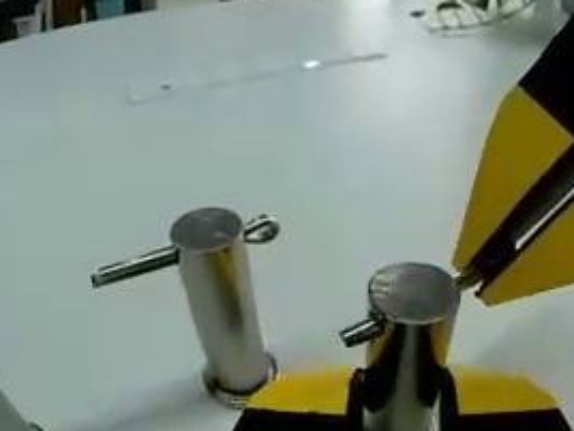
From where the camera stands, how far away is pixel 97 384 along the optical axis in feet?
0.488

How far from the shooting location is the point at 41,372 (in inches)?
5.97

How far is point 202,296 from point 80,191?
183 millimetres

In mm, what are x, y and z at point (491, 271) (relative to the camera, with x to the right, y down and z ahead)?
(49, 14, 102)

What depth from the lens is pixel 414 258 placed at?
0.650 ft

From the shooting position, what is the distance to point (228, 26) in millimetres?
682

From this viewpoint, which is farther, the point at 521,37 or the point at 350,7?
the point at 350,7

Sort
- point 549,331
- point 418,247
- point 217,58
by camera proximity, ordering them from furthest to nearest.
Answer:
point 217,58, point 418,247, point 549,331

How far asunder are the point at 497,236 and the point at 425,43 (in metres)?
0.531

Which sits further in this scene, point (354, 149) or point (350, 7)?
point (350, 7)

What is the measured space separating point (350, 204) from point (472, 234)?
0.136m

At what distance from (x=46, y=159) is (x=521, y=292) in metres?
0.318

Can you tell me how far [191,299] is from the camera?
120 millimetres

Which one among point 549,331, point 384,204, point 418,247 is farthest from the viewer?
point 384,204

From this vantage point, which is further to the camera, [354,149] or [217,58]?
[217,58]

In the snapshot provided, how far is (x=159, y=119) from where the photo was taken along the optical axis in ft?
1.166

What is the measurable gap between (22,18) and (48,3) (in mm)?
758

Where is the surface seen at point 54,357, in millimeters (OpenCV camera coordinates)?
(-95, 56, 158)

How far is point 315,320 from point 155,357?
0.208 ft

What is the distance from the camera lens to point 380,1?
0.940 m

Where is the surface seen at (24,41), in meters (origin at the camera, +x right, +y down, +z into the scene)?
(-0.539, -0.313, 0.744)

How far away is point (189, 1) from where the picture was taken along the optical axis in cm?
253.3

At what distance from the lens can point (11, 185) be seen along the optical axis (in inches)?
10.75
